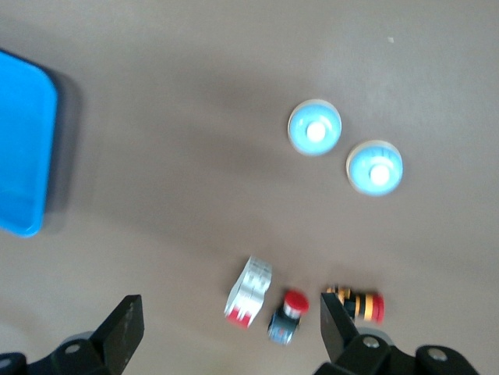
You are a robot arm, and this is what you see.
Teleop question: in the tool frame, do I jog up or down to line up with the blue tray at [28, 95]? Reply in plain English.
For pointing at the blue tray at [28, 95], the required vertical shift in the tool frame is up.

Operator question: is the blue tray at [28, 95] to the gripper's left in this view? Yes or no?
Yes.

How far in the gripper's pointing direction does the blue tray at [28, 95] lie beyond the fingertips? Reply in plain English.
Along the tool axis, the blue tray at [28, 95] sits beyond the tool tip by 11.0 inches.

